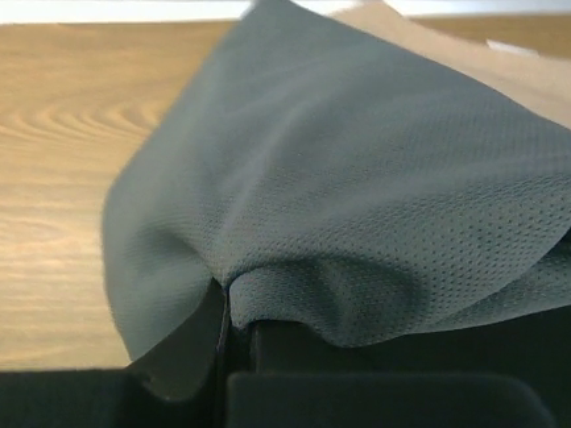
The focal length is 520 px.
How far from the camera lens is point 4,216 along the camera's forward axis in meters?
0.330

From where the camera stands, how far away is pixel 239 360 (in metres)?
0.085

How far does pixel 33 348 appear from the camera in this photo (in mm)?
327

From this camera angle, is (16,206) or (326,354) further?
(16,206)

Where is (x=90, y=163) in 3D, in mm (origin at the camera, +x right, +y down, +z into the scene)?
(-125, -32, 327)

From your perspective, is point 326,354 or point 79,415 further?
point 326,354

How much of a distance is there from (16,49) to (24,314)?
0.173 m

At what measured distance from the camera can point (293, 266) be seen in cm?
11.7

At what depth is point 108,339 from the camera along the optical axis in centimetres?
32.4

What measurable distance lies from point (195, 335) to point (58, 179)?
0.884ft

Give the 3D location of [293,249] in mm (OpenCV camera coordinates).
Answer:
(2, 8, 116)

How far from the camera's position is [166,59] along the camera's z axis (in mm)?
325

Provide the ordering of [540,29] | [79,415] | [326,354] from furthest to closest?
[540,29] → [326,354] → [79,415]

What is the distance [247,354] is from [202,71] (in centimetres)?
24.2

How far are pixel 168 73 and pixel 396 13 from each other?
0.475ft

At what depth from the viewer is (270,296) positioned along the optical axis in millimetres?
111

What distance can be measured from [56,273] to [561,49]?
343 mm

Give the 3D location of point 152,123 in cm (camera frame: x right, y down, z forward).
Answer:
(-8.4, -5.7, 32.4)

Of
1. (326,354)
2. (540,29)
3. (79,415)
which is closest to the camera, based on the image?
(79,415)

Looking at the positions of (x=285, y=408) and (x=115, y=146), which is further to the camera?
(x=115, y=146)

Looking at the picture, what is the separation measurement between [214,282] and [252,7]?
229 millimetres

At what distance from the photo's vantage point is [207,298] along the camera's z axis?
0.121m

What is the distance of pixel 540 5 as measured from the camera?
318 mm
